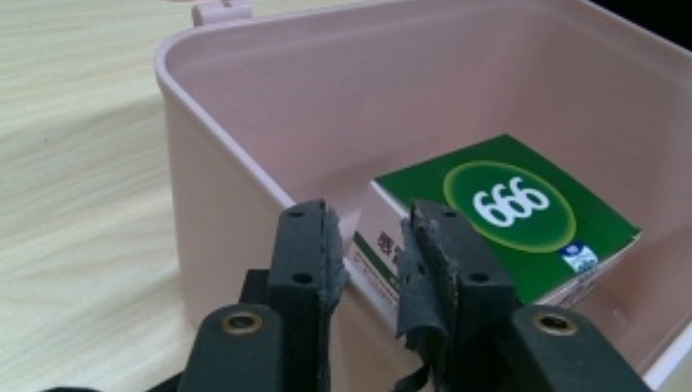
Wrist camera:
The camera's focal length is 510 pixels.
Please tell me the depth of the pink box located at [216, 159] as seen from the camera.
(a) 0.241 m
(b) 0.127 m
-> b
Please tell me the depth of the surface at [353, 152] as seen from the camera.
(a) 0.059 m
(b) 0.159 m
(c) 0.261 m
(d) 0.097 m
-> c
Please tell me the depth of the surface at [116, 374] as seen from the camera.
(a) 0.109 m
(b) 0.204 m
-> b
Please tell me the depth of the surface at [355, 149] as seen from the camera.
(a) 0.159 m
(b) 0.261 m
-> b
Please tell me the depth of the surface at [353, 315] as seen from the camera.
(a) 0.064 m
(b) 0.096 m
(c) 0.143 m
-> b
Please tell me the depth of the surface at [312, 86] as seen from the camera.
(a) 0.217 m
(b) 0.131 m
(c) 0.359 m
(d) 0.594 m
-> a
